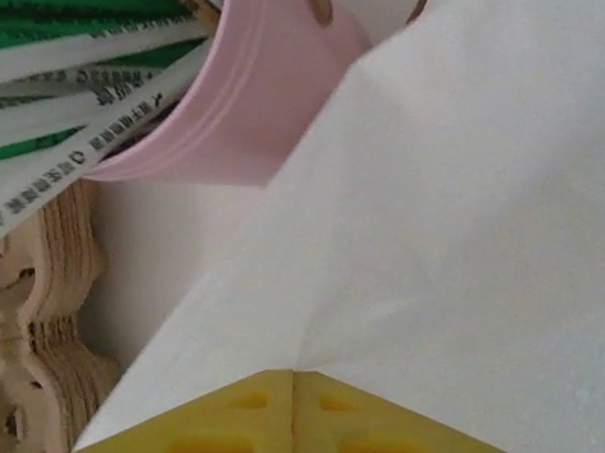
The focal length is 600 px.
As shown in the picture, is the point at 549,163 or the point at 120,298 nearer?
the point at 549,163

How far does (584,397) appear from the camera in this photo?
23.6 centimetres

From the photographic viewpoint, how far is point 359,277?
0.792 feet

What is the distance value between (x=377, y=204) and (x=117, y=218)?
0.184 m

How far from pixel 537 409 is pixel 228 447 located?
7.86 inches

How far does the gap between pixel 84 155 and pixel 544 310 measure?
0.605 ft

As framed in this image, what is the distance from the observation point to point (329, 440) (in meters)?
0.072

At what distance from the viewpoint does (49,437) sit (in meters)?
0.286

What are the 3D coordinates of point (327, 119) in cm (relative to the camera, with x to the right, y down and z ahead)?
(1.0, -4.1, 22.9)

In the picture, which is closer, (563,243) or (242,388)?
(242,388)

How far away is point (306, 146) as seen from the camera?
0.751 feet

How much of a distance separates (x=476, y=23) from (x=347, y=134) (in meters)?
0.068

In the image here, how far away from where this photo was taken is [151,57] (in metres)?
0.199

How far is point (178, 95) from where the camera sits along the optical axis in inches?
7.53

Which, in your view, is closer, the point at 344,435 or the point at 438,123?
the point at 344,435

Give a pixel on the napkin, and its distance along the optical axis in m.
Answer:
(534,155), 0.238 m

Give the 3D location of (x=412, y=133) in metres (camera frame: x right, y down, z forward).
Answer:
(0.044, -0.037, 0.236)

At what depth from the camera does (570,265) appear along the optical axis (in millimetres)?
241
